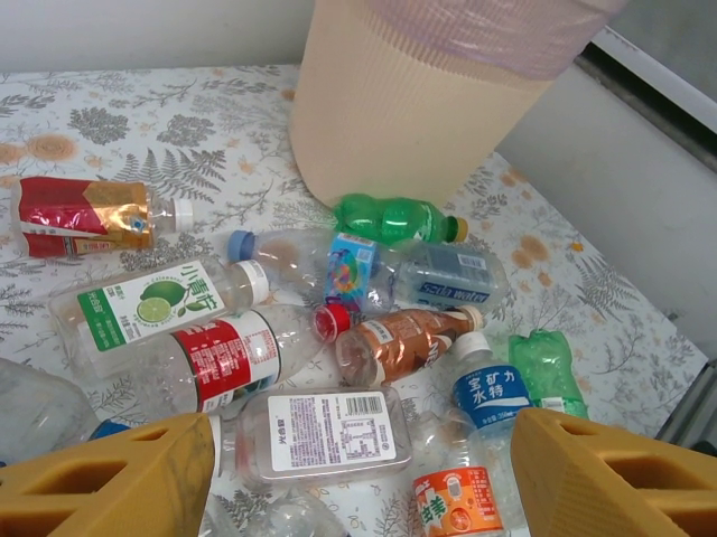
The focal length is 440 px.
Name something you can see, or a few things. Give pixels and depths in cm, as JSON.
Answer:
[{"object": "bin", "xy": [392, 122], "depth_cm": 39.5}, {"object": "table", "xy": [168, 122], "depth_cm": 52.0}]

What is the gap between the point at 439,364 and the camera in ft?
1.428

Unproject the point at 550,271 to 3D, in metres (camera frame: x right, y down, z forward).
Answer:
(0.268, 0.004, 0.598)

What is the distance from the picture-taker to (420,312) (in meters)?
0.402

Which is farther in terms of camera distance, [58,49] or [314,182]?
[58,49]

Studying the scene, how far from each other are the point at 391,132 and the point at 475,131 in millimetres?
87

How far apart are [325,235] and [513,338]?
0.225 m

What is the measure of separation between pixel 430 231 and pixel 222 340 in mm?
257

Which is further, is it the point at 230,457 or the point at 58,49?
the point at 58,49

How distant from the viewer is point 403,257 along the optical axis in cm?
45.5

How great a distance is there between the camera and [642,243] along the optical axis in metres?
0.748

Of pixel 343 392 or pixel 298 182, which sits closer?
pixel 343 392

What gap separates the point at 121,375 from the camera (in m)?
0.332

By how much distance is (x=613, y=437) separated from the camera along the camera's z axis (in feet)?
0.246

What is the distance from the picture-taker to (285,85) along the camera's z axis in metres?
0.653

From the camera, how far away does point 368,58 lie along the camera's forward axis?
0.369 meters

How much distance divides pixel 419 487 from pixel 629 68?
0.686 m

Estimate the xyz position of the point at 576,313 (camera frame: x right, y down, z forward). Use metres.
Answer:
(0.285, 0.058, 0.562)
